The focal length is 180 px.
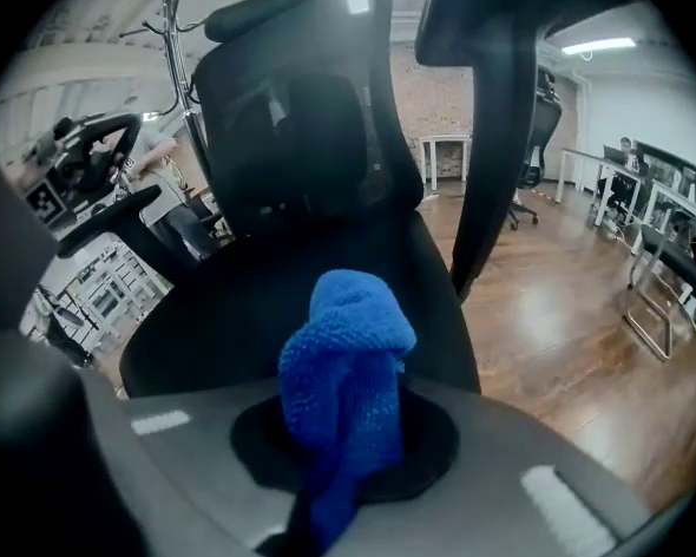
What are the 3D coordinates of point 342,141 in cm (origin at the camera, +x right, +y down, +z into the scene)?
(-1.0, -24.4, 27.3)

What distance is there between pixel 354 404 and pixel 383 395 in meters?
0.01

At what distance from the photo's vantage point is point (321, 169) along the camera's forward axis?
310 millimetres

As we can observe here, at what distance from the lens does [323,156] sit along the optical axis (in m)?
0.29

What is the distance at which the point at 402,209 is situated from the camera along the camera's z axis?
13.47 inches

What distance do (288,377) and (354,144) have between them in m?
0.35

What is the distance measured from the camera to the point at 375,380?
2.51 inches

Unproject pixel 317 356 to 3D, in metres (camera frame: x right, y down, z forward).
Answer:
(-0.011, 0.028, 0.060)

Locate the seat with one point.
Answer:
(229, 312)

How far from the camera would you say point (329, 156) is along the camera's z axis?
293 millimetres

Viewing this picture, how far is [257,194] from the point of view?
1.160ft

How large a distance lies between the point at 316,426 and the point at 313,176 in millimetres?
374

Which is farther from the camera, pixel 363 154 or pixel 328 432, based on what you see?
pixel 363 154

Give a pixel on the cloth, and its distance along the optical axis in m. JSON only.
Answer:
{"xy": [346, 353], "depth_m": 0.062}

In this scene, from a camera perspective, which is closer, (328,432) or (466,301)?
(328,432)

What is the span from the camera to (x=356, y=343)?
0.06m

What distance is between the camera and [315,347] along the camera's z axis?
6.1cm

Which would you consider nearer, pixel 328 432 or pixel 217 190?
pixel 328 432
